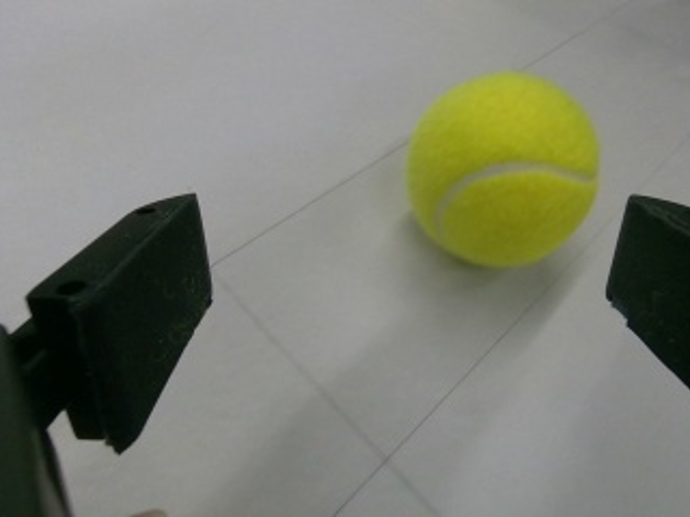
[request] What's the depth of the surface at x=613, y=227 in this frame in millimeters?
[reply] 194 mm
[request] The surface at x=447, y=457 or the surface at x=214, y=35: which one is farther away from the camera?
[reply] The surface at x=214, y=35
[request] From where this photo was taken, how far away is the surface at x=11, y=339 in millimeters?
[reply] 66 mm
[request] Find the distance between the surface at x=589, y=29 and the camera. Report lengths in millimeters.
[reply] 293 mm
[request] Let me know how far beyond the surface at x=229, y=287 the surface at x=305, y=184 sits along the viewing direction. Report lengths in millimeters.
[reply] 31 mm
